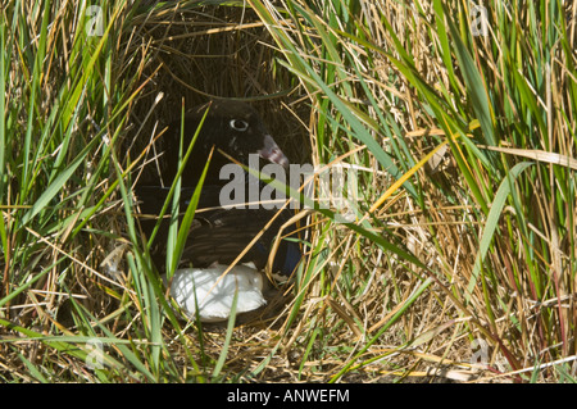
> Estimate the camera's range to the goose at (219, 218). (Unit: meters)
1.48 m or so.
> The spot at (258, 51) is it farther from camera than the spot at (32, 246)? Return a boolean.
true
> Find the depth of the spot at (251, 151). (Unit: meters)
Looks like 1.62 m.
